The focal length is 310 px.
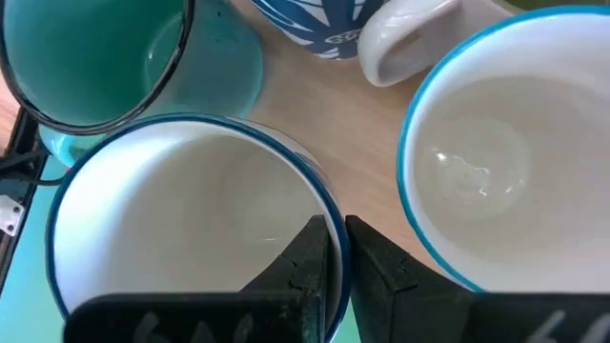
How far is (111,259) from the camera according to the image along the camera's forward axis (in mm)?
115

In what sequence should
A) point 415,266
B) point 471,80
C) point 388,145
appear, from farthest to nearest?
1. point 388,145
2. point 471,80
3. point 415,266

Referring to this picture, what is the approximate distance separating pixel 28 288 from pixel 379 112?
0.593m

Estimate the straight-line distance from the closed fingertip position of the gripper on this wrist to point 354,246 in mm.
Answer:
25

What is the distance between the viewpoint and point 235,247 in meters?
0.143

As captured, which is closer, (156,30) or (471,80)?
(471,80)

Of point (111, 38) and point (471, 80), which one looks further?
point (111, 38)

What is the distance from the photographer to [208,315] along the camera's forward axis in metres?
0.035

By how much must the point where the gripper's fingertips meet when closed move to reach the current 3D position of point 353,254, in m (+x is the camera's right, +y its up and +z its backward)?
(0.002, -0.003, 0.024)

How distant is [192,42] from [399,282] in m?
0.121

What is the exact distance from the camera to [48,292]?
0.461 meters

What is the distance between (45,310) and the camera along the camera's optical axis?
1.520 ft

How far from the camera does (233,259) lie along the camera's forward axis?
0.141 meters

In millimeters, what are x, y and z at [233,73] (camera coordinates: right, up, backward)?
(-43, 57, -175)

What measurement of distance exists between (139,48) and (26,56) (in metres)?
0.071

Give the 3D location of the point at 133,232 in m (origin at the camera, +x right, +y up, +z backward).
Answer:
(-0.069, -0.023, -0.122)

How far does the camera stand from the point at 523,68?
0.366 ft

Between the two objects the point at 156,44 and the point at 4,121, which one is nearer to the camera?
the point at 156,44

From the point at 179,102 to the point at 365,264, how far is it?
0.117 meters

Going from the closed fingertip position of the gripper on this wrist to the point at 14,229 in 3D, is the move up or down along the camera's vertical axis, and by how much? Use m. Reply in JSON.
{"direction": "down", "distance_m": 0.066}

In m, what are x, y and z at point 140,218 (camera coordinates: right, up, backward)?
(-0.067, -0.018, -0.124)

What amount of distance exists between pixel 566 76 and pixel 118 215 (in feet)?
0.564

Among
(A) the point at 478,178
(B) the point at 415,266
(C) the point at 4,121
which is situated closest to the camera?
(B) the point at 415,266

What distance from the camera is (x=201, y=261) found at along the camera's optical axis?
0.136 m

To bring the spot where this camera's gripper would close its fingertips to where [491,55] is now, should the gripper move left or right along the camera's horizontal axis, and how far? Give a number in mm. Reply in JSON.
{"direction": "right", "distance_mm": 50}

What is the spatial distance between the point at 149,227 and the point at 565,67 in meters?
0.166

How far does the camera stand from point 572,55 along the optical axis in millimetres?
99
